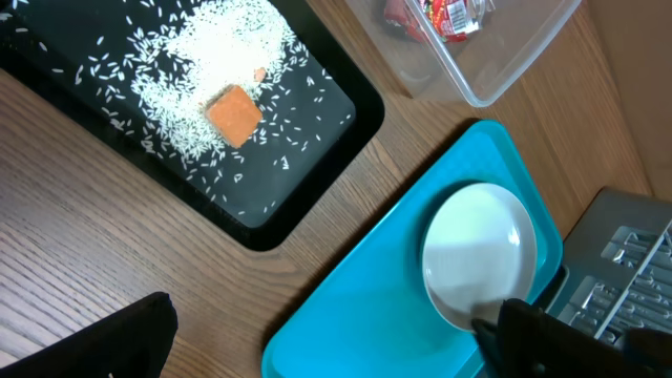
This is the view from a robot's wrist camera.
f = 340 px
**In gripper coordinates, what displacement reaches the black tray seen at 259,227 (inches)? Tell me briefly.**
Shift 3.0 in left, 4.3 in down and 8.4 in forward.

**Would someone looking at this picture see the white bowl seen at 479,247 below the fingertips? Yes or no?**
No.

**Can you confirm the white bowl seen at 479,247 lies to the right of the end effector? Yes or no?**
Yes

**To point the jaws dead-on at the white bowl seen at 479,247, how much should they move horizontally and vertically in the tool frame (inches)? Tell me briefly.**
The gripper should go 7.6 in right and 7.9 in down.

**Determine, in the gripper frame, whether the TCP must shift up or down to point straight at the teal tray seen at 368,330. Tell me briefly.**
Shift down.

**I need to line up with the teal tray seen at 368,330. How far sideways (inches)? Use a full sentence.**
Taken left-right from the claw, the teal tray seen at 368,330 is located 1.5 in right.

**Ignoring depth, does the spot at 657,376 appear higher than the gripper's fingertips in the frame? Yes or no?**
No.

